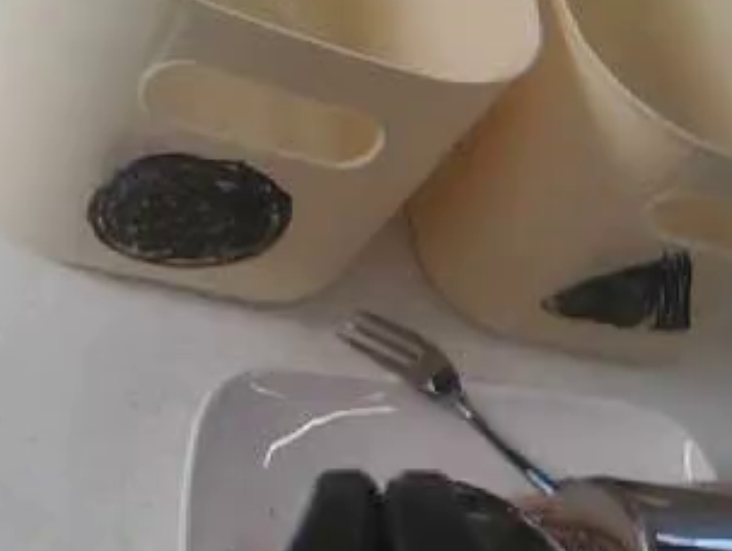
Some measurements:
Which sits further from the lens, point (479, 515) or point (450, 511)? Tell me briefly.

Point (479, 515), I'd say.

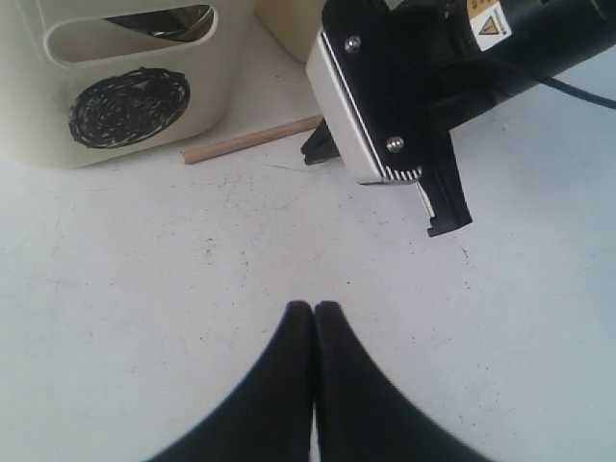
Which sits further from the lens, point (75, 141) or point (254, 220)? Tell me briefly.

Point (254, 220), I'd say.

